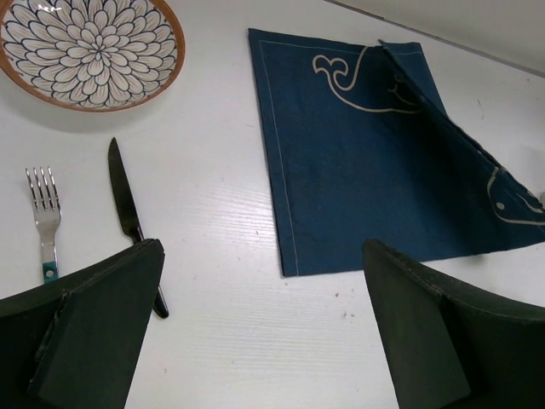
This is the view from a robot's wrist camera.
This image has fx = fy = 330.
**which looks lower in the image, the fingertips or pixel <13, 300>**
Pixel <13, 300>

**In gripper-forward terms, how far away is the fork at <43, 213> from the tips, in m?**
0.134 meters

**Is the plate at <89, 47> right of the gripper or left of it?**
Left

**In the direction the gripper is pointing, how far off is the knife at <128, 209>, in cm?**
15.4 centimeters

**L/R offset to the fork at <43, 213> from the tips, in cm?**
Left: 23.8 centimeters

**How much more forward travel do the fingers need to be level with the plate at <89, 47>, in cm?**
33.0 centimeters

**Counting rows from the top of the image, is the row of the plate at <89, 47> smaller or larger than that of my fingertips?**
Smaller

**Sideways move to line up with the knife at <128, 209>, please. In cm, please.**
Left: 15.9 centimeters

